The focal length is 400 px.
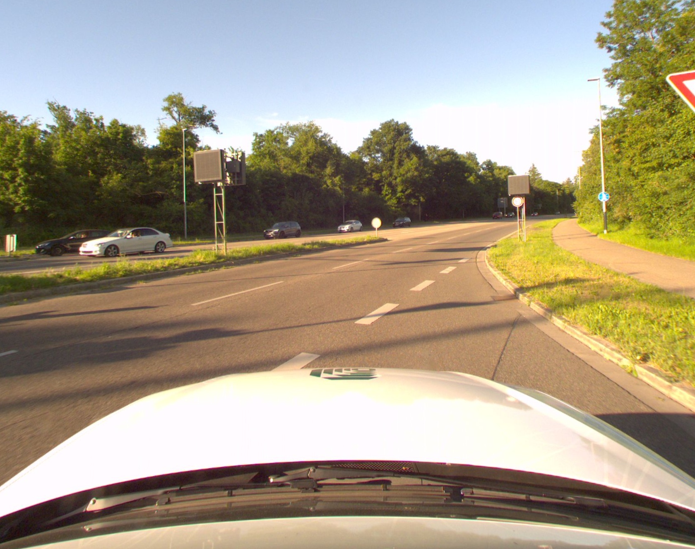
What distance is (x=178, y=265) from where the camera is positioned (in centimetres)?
1182

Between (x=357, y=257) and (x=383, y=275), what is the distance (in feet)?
16.2

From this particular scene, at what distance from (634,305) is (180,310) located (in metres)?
7.30

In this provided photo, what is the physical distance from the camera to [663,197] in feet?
56.5

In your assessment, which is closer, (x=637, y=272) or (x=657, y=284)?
(x=657, y=284)

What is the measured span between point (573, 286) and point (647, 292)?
121 cm

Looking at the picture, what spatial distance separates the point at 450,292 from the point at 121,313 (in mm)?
6134

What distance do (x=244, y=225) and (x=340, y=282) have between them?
37.2m

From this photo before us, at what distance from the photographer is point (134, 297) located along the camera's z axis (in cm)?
806

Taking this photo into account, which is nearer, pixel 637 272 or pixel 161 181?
pixel 637 272

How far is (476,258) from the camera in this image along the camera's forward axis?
49.0ft

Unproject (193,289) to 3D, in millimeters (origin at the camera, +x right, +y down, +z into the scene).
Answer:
(-3431, 308, 8907)

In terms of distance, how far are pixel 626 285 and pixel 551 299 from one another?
217 centimetres

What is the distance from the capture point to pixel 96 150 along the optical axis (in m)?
38.2

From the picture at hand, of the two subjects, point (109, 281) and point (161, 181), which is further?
point (161, 181)

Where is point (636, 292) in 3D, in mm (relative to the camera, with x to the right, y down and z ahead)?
(5045, 284, 7308)

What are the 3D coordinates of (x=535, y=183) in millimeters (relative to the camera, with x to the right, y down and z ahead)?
(10603, -5103, 22547)

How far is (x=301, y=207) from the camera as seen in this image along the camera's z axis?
53.5 metres

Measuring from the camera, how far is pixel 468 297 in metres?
7.94

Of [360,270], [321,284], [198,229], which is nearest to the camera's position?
[321,284]

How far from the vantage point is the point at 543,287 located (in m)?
8.22

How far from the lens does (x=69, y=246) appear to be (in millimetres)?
21965

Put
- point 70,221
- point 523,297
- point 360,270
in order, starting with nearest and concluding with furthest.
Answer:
point 523,297
point 360,270
point 70,221
